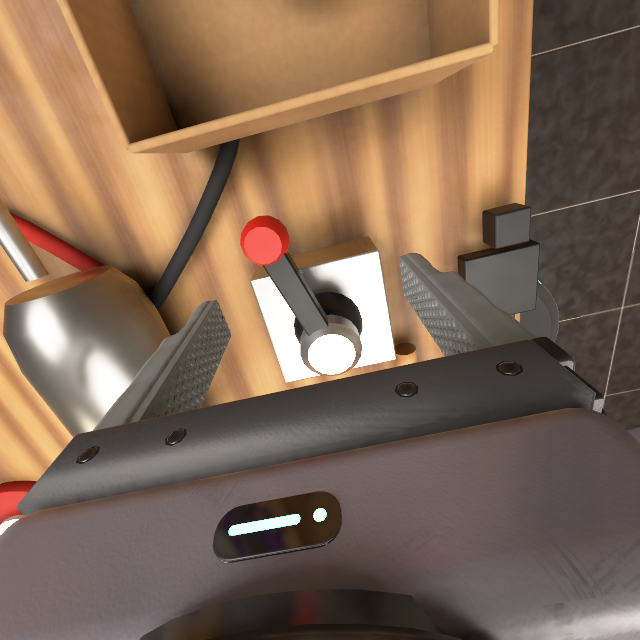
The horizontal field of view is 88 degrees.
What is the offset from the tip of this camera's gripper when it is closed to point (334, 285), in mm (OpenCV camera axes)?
(17, -16, 93)

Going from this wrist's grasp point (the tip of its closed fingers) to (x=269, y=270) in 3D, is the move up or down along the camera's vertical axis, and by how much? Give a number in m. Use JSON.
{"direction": "up", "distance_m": 0.021}

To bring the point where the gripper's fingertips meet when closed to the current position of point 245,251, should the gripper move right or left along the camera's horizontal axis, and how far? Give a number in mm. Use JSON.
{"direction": "left", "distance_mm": 43}

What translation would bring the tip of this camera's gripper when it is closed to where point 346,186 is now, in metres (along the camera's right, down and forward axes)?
(0.028, -0.105, 0.107)

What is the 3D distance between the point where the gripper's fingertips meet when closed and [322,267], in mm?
91

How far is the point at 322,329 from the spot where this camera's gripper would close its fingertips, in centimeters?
6.0

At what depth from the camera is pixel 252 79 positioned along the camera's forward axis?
0.24 meters

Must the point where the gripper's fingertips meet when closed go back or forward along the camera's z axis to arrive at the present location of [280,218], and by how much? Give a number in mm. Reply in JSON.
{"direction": "forward", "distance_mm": 118}

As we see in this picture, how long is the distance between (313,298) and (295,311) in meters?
0.02

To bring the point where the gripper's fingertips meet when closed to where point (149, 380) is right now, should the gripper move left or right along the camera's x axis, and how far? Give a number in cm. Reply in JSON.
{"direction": "left", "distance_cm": 5.6}

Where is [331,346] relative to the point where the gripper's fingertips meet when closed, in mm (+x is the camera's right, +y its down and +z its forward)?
(13, 32, 59)

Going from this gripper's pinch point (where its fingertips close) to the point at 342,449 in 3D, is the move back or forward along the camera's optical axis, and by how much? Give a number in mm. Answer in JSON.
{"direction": "back", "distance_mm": 125}

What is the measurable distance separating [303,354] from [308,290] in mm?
51

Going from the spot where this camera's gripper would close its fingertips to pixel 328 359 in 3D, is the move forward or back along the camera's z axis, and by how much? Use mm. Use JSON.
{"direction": "forward", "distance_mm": 65}

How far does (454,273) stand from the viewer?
0.14 meters

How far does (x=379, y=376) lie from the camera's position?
0.07 m

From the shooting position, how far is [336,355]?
0.815 feet

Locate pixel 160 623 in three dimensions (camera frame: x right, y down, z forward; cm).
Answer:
(-2.0, 3.7, 4.1)

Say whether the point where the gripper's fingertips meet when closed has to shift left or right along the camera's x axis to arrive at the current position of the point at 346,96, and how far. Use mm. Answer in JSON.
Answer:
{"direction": "right", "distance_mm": 20}

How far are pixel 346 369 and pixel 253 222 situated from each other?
0.13 m
